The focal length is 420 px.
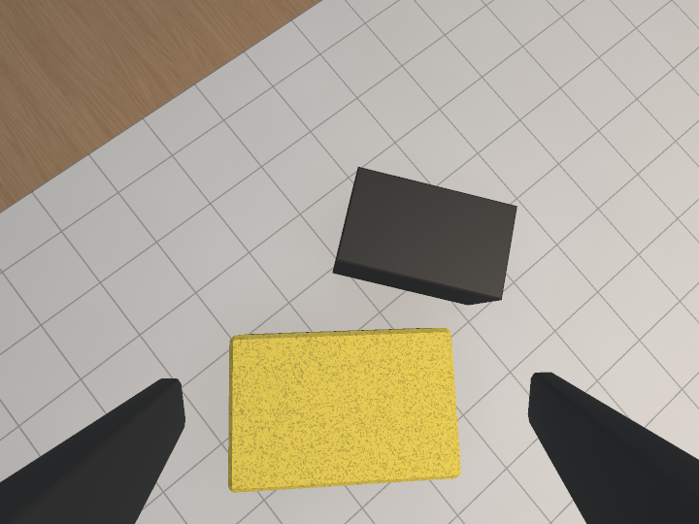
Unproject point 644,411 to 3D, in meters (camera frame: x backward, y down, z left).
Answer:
(-0.236, 0.084, -0.165)

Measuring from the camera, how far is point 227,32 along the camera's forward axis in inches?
35.91

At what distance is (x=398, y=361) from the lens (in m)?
0.193

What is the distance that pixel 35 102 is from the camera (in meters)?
0.856

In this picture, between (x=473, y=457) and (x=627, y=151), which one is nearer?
(x=473, y=457)

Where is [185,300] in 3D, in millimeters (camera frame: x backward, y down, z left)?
(-227, 21, 88)

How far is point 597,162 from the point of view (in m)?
0.258

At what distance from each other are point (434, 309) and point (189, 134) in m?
0.172

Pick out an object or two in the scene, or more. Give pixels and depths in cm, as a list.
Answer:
- sponge [341,409]: 18.8 cm
- block [425,239]: 19.4 cm

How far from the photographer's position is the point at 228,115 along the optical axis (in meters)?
0.245

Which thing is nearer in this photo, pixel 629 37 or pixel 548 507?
pixel 548 507

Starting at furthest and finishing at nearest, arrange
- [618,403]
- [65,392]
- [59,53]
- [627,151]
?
1. [59,53]
2. [627,151]
3. [618,403]
4. [65,392]

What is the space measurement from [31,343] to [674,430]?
0.351 meters

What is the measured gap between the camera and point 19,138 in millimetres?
843

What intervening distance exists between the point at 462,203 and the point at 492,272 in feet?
0.115

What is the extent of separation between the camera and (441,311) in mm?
236

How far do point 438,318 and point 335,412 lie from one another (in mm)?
82

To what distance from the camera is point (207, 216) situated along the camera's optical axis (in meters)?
0.235
